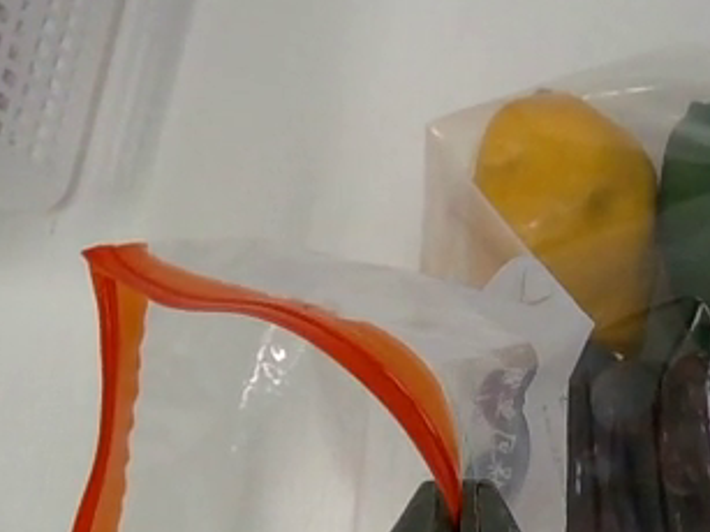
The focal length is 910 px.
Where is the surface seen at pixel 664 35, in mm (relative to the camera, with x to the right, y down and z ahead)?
(113, -84, 330)

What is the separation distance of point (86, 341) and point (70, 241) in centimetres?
5.2

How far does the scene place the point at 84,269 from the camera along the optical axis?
1.444ft

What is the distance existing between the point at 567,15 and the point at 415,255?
10.9 centimetres

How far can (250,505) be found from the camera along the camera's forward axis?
0.351 m

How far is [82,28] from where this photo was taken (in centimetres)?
44.8

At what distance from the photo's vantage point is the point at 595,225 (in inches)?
9.94

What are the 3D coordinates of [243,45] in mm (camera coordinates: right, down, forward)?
(-48, -98, 432)

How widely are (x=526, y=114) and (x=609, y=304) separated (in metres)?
0.065

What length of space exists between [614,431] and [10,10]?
0.984 ft

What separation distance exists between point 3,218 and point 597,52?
30.1 cm

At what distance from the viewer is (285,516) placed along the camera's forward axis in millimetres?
346

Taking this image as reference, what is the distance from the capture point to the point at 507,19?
0.366 metres

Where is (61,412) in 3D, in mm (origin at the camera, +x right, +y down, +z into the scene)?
(-130, 67, 422)

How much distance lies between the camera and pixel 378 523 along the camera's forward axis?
1.061 feet

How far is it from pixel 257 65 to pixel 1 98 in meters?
0.105

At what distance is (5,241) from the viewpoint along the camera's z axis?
0.473 meters

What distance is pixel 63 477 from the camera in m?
0.409
